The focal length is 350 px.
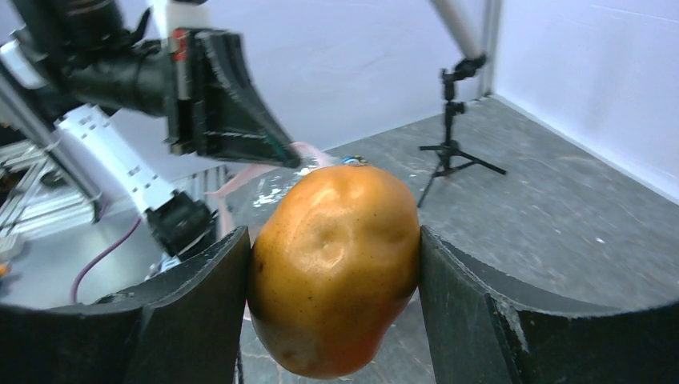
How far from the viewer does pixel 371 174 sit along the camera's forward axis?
0.423 feet

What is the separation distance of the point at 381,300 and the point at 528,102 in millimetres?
857

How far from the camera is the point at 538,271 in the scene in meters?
0.493

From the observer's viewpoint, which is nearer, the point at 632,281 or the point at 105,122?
the point at 632,281

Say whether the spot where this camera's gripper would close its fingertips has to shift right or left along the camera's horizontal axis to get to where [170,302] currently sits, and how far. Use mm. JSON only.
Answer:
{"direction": "left", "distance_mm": 34}

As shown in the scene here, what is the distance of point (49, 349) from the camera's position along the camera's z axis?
0.047 m

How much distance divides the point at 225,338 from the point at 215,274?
2.4cm

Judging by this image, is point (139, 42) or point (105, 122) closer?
point (139, 42)

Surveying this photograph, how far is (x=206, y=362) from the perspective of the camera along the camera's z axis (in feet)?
0.306

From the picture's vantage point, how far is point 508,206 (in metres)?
0.597

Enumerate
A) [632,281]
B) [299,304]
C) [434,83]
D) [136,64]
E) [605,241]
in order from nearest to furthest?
[299,304], [136,64], [632,281], [605,241], [434,83]

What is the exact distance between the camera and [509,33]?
0.803 meters

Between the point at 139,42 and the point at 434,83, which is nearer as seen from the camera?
the point at 139,42

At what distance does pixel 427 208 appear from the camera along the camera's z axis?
627 mm

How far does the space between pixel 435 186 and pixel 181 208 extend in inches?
17.72

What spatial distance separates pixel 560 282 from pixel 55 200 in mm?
1109

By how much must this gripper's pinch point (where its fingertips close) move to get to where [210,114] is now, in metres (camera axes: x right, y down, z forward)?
(-0.102, -0.081, 0.131)

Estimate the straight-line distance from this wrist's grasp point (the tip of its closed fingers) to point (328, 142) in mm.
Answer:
768

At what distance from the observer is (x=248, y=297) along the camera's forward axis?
0.130m

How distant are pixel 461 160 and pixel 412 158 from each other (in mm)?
101

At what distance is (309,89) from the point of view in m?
0.806

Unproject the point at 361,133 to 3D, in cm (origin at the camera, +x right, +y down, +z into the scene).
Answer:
(5.9, -14.8, 85.6)

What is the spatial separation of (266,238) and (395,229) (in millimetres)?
48

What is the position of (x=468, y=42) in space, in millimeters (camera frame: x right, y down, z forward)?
(194, -224, 510)

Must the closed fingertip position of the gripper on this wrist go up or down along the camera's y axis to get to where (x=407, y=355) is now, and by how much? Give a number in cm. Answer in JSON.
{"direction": "down", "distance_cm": 19.0}

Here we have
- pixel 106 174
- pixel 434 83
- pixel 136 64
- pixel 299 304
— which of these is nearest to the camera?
pixel 299 304

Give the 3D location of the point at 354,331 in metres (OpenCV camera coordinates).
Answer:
(0.006, 0.047, 0.117)
